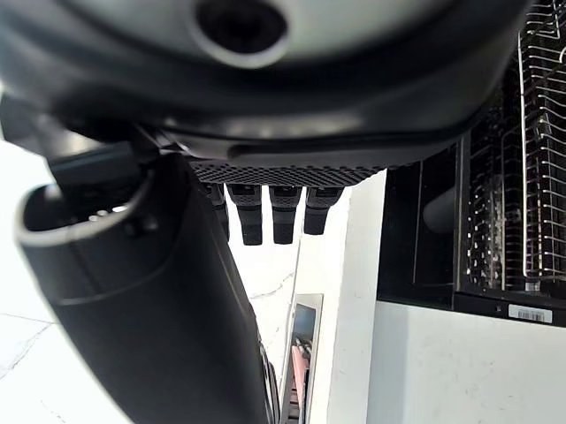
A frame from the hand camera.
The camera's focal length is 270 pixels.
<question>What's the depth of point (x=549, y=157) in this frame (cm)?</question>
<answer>Roughly 34.9cm.</answer>
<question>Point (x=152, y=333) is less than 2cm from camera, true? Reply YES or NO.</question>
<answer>NO.</answer>
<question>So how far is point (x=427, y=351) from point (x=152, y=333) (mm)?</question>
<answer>Roughly 319mm.</answer>
